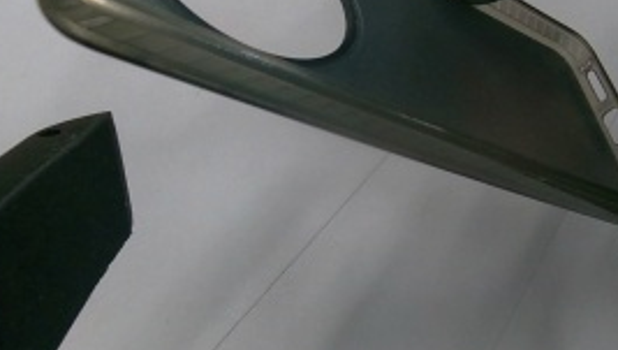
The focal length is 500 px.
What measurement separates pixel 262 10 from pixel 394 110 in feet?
0.75

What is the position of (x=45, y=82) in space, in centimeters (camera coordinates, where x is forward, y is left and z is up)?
(25.9, 13.1, 4.6)

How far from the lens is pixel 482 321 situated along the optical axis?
0.22 m

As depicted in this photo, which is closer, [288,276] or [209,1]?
[288,276]

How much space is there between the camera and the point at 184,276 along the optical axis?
0.21 metres

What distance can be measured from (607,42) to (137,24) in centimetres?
35.6

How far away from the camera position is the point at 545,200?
0.405 feet

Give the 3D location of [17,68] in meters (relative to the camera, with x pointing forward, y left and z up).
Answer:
(0.261, 0.145, 0.053)

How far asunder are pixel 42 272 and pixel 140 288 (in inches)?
5.80

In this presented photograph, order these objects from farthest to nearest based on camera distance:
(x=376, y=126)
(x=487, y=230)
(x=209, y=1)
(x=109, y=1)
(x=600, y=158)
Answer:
(x=209, y=1), (x=487, y=230), (x=600, y=158), (x=376, y=126), (x=109, y=1)

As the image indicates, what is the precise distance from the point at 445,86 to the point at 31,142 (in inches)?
3.55

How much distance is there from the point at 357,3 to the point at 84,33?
70mm

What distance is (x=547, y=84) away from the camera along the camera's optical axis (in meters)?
0.16

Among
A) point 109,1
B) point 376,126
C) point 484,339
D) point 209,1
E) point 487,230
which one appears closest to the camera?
point 109,1

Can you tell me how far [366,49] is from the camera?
0.381 feet

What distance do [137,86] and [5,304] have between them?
216 millimetres

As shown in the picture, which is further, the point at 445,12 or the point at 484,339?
the point at 484,339

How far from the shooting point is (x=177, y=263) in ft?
0.71

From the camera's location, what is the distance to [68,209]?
0.247 feet

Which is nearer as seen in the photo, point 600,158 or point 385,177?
point 600,158

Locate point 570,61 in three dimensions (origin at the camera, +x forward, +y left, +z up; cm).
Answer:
(17.6, -9.6, 4.1)

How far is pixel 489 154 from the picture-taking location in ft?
0.36

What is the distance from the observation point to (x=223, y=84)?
0.281 feet
